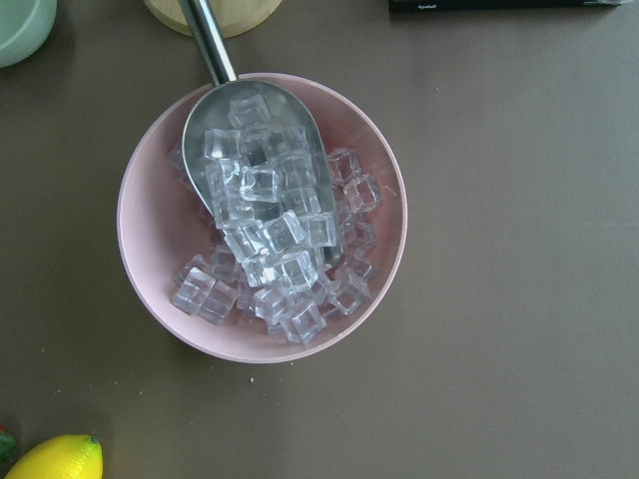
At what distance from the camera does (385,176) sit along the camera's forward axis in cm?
33.8

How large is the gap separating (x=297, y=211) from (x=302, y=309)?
0.229 ft

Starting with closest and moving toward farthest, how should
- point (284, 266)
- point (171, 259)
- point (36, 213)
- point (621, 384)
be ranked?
point (284, 266)
point (171, 259)
point (621, 384)
point (36, 213)

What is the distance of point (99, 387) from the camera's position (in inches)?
16.00

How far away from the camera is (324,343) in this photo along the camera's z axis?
30.7cm

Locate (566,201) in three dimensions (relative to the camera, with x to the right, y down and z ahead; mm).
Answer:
(214, -32, 401)

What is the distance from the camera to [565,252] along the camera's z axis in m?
0.398

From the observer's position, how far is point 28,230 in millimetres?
420

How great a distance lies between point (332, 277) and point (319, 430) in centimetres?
14.7

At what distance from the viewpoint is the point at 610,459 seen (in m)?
0.383

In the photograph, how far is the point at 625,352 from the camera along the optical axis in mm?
389

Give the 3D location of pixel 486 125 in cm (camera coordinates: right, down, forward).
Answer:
(14.7, -10.0, 41.0)

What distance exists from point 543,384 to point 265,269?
0.259 metres

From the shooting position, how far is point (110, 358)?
0.408 meters

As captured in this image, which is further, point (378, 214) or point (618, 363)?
point (618, 363)

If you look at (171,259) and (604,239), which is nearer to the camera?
(171,259)

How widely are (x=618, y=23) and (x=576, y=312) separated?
262 mm

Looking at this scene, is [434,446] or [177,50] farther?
[177,50]

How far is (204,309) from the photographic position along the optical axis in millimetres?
346

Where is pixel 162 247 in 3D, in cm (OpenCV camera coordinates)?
(-12.1, 0.8, 35.4)

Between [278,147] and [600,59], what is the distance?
306 mm

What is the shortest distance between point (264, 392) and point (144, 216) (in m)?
0.181

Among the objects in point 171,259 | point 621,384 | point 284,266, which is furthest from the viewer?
point 621,384
